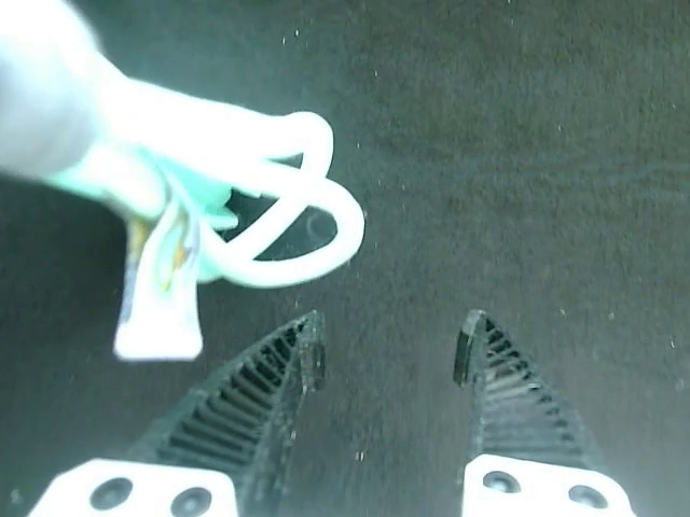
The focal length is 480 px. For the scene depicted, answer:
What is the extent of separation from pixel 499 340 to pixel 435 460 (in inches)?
3.71

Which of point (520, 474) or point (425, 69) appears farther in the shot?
point (425, 69)

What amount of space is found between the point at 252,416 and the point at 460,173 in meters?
0.140

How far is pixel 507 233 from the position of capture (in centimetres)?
20.0

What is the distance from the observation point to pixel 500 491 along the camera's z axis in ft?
0.248

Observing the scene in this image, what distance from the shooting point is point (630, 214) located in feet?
0.667

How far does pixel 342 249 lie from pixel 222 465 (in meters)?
0.120

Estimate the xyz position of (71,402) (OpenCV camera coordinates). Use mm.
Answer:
(-108, 54, 184)

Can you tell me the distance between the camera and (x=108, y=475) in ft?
0.248

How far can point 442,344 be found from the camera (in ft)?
0.638

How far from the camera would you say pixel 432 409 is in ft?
0.632

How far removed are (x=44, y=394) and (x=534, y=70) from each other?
234 mm

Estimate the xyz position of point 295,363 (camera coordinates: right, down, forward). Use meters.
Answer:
(-0.015, 0.025, 0.117)

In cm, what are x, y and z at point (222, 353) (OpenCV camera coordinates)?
(-5.2, 3.7, 18.9)

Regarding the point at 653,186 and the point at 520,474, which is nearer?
the point at 520,474

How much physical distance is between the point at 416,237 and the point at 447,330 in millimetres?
39

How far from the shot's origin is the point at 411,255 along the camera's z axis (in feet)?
0.646

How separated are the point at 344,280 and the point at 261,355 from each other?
0.084 meters

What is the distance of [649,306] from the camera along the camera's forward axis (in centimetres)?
20.0

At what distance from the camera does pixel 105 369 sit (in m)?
0.186
